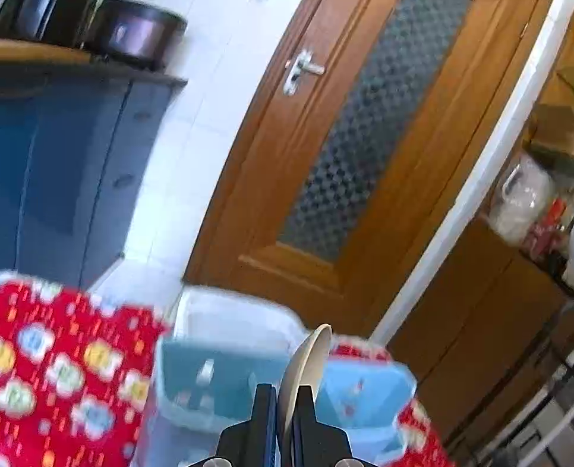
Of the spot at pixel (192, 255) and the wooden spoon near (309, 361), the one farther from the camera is the spot at pixel (192, 255).
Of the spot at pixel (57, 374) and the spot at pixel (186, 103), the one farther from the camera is the spot at pixel (186, 103).
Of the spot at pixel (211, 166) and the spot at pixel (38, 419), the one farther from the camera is the spot at pixel (211, 166).
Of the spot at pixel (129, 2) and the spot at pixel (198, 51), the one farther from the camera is the spot at pixel (198, 51).
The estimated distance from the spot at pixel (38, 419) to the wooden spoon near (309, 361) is 25.4 centimeters.
